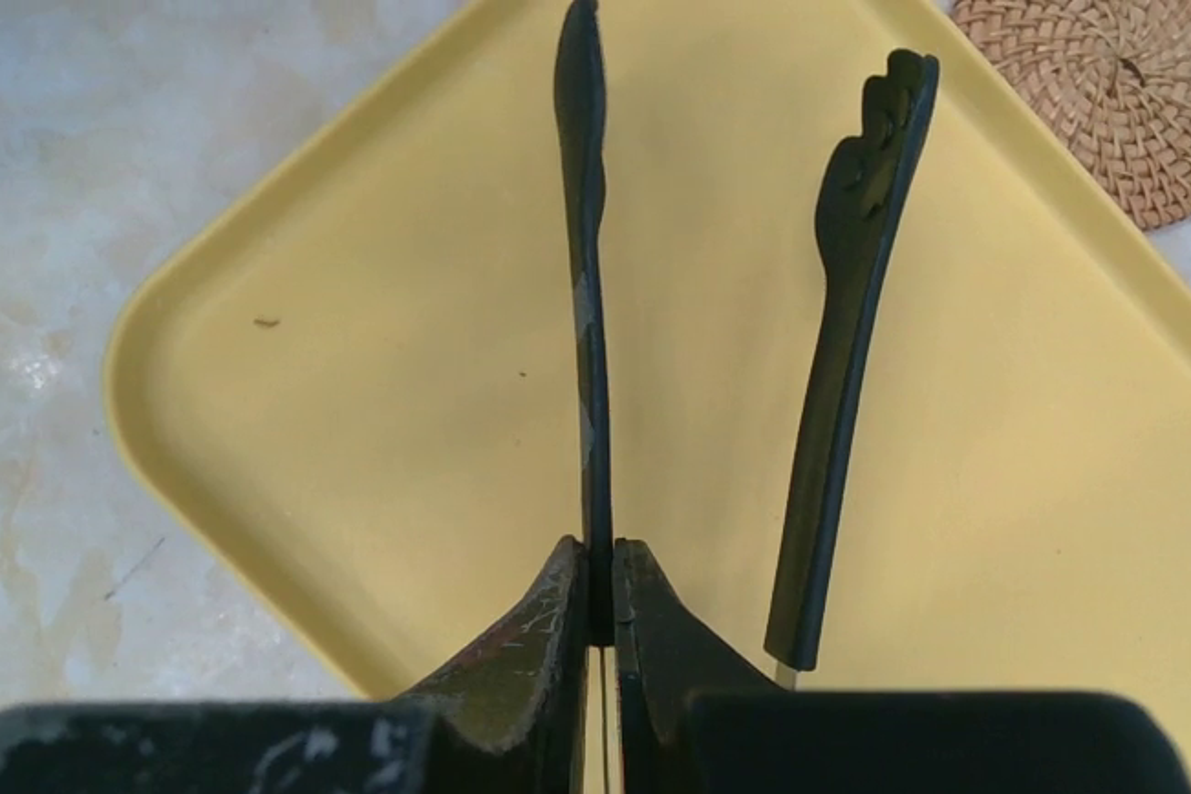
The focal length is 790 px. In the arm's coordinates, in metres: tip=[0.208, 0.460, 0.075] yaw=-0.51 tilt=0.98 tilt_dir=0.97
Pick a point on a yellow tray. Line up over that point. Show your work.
Yellow tray: at (1041, 458)
Spot straight below the gripper: (585, 546)
Gap right in the image: about 0.125 m
Gap up in the image: about 0.024 m
Image right, in the arm's axes = (cos(yaw), sin(yaw)) = (cos(-0.51), sin(-0.51)) = (0.873, -0.488)
Image up, in the arm's axes = (-sin(yaw), cos(yaw)) = (0.488, 0.873)
Move = gap right * image right + gap up * image up = 0.125 * (0.873, -0.488) + 0.024 * (0.488, 0.873) = (0.121, -0.040) m
Target = tip + move = (0.208, 0.460) + (0.121, -0.040) = (0.329, 0.420) m
Length of the move = sqrt(0.121^2 + (-0.040)^2) = 0.127 m
Lined up to begin with (within 0.02 m)? 0.127 >= 0.02, so no
